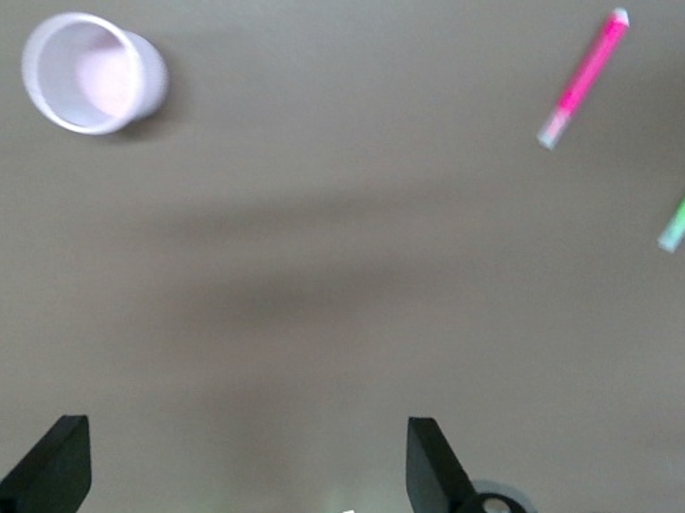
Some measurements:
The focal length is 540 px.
- the pale pink cup sideways correction: 16.5 cm left.
- Up or down in image to aim the fingers at the pale pink cup: Up.
